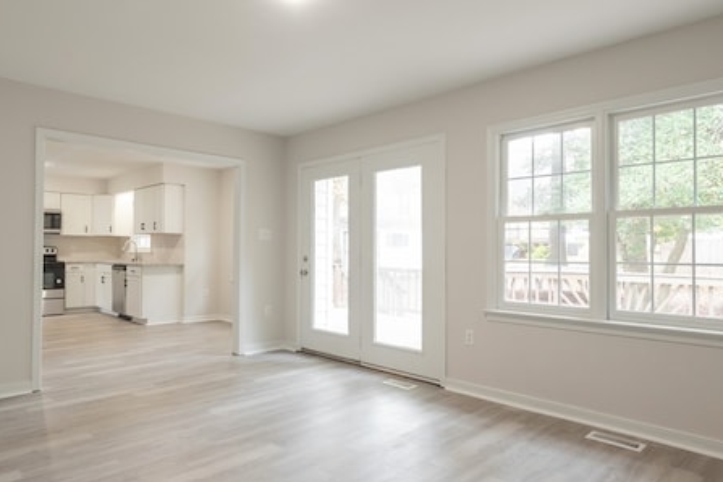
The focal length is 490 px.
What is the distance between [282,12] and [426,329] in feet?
9.62

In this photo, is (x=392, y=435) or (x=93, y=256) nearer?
(x=392, y=435)

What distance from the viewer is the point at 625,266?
3484 mm

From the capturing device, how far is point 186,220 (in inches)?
317

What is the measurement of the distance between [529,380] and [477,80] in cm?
244

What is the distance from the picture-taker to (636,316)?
3415 mm

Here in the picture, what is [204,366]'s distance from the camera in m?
4.97

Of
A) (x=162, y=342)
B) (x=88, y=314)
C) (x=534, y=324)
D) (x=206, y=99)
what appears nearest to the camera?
(x=534, y=324)

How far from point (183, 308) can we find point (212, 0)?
20.3ft

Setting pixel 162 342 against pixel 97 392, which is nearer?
pixel 97 392

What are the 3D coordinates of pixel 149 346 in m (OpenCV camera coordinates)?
(-2.62, 1.31, 5.89)

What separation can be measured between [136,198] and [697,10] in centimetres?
815

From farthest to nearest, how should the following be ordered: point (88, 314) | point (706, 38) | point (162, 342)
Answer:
point (88, 314)
point (162, 342)
point (706, 38)

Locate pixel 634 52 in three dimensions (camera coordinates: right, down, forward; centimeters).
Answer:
(181, -126, 339)

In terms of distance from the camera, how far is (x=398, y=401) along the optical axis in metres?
3.93

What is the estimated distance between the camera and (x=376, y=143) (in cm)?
502

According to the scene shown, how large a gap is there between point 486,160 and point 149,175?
626cm

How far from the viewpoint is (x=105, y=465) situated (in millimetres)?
2643

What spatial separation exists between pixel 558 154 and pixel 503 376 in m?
1.78

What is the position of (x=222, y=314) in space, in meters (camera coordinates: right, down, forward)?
(-2.46, 1.30, 8.48)

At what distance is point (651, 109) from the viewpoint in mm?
3389

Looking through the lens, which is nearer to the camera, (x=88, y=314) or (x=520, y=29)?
(x=520, y=29)

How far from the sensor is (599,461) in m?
2.90
